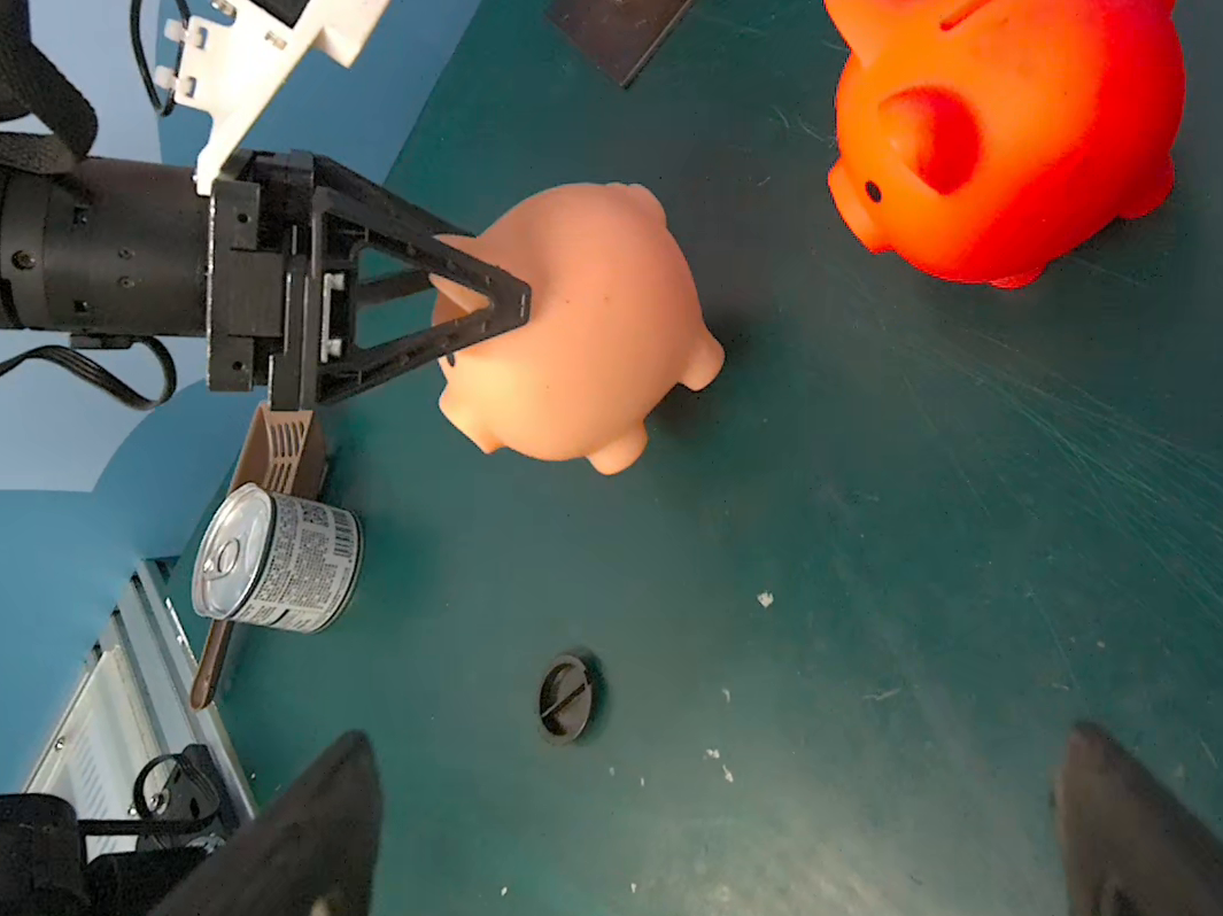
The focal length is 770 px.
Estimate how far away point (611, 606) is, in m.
0.37
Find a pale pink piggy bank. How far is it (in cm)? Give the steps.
Pixel: (555, 390)
Edge pixels: (508, 211), (622, 468)
Span in the image = √((622 − 508)² + (468 − 211)²) = 281 px
Actual span ≈ 11.8 cm
Distance = focal length × actual span ÷ span in the image = 770 × 11.8 ÷ 281 = 32.3 cm
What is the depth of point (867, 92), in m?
0.27
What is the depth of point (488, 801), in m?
0.37
